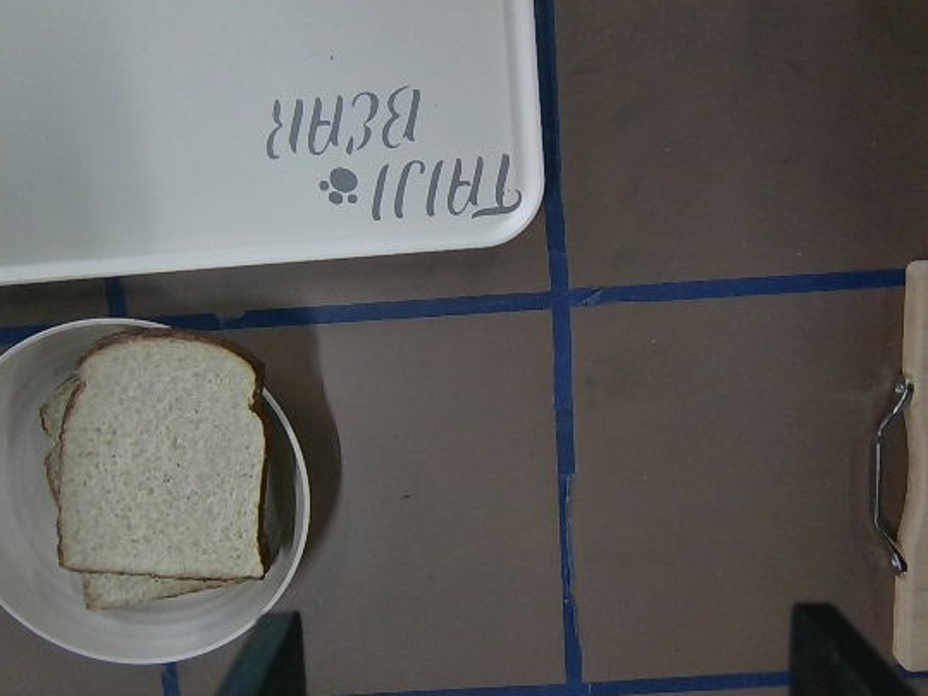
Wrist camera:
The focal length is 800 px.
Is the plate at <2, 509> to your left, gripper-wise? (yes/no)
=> yes
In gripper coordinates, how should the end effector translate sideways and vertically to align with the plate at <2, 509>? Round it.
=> 28 cm to the left; 7 cm down
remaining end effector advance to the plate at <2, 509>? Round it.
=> approximately 28 cm
